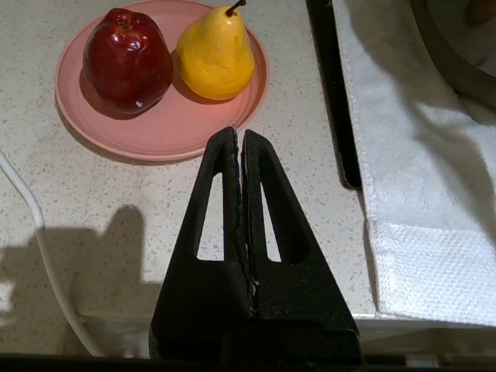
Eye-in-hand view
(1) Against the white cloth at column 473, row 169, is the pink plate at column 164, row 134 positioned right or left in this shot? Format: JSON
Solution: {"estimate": "left"}
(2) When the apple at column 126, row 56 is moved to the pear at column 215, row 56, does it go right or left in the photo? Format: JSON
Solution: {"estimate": "right"}
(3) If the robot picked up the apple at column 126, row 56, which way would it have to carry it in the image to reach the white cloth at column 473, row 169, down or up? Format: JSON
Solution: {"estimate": "down"}
